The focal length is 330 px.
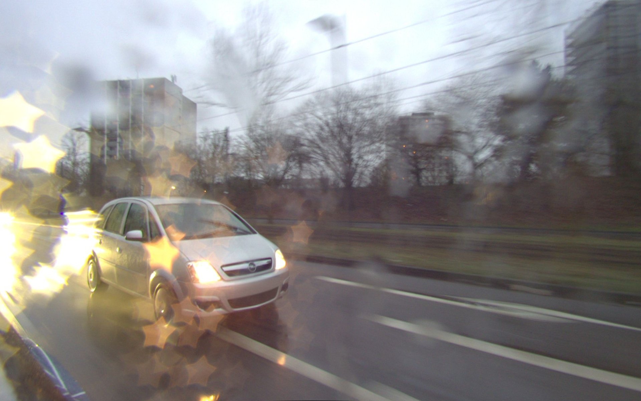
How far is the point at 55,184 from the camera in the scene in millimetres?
56807

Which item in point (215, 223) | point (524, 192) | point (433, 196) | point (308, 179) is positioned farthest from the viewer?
point (308, 179)

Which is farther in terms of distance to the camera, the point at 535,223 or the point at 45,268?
the point at 535,223

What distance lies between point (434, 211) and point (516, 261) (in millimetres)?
24454

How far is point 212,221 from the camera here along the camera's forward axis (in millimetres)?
5686

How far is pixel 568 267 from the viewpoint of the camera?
6383 millimetres

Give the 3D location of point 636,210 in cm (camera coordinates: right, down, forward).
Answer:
(2168, 70, 2247)

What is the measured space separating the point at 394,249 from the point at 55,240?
14135mm

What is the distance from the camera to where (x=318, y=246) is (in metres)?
9.52

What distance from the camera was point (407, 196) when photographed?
3517cm

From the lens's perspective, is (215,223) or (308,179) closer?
(215,223)

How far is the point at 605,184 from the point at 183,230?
1281 inches

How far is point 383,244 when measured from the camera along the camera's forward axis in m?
10.3

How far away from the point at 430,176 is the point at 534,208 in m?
12.1

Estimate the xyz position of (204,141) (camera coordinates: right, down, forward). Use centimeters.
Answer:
(-1677, -849, 5036)

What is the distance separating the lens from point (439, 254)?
26.6 ft

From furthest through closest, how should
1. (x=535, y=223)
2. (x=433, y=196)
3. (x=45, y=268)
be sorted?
(x=433, y=196) → (x=535, y=223) → (x=45, y=268)

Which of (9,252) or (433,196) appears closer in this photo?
(9,252)

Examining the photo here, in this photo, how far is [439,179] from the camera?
41.6 meters

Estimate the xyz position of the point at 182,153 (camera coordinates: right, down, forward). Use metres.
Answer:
(-19.73, -6.58, 49.26)

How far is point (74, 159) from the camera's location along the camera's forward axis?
24629 millimetres

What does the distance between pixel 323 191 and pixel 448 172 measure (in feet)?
51.9

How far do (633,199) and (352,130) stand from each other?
2193 centimetres
